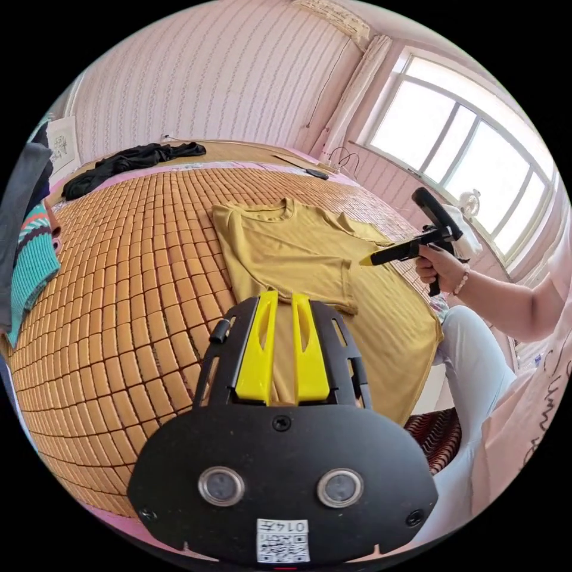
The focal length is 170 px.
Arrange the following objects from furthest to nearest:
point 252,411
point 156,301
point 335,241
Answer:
1. point 335,241
2. point 156,301
3. point 252,411

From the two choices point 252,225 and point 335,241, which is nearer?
point 252,225

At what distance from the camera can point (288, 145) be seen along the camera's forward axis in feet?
4.903

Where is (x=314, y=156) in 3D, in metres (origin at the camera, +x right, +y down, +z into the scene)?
(0.335, -1.697, 1.682)

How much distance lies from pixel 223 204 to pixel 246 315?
0.384 metres

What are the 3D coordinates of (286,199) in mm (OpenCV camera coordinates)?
(-5, -269, 445)

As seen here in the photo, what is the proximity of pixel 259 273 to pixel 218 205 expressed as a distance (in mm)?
201

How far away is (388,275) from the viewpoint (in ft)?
1.305

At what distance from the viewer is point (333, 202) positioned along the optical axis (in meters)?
0.629

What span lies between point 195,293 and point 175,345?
3.06 inches

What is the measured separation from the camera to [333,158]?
1625 mm

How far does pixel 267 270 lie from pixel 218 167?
24.48 inches

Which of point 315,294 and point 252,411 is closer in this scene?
point 252,411

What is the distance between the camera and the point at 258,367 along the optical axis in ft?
0.231

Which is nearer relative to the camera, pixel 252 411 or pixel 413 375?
pixel 252 411

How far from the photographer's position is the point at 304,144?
5.163 ft

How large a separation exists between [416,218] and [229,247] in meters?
1.881

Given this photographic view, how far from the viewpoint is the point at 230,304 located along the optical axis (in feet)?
0.720

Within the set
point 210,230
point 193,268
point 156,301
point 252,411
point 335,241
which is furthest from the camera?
point 335,241

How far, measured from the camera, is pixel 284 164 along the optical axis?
2.844 feet

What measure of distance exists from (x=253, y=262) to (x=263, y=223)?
0.446 ft

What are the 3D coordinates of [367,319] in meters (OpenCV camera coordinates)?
(0.144, 0.049, 0.280)

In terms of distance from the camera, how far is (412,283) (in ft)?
1.405
